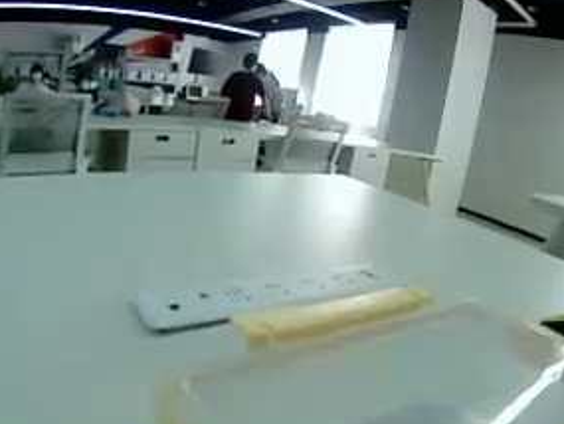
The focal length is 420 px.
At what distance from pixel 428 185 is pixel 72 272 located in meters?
4.384

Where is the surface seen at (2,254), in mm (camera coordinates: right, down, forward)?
(-309, 36, 381)

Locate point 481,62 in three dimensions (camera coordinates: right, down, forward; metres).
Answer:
(2.293, -1.852, 4.351)

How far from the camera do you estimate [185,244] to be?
1.599 ft

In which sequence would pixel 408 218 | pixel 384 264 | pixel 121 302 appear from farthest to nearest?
pixel 408 218
pixel 384 264
pixel 121 302

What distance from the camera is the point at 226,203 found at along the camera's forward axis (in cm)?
70.3

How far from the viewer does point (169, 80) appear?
7082 millimetres

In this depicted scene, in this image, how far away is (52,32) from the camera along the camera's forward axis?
6887 millimetres

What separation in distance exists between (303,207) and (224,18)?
24.064 ft

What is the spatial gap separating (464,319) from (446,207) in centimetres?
492.7

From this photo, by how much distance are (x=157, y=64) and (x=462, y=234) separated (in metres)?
7.295

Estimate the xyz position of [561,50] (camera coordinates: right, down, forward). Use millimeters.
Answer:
(3483, -2238, 4251)

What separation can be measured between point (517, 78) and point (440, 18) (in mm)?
1550

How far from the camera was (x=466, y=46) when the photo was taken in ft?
13.558

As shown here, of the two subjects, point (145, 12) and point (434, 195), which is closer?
point (434, 195)

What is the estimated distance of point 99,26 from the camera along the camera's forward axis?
7.331 m

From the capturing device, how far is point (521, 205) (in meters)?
4.849

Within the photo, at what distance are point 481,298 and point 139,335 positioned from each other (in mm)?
373

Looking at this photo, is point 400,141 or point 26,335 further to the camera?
point 400,141

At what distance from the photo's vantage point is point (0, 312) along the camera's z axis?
0.280 meters

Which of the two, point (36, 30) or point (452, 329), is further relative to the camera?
point (36, 30)

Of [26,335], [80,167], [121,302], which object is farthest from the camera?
[80,167]

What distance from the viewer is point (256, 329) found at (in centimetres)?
16.9
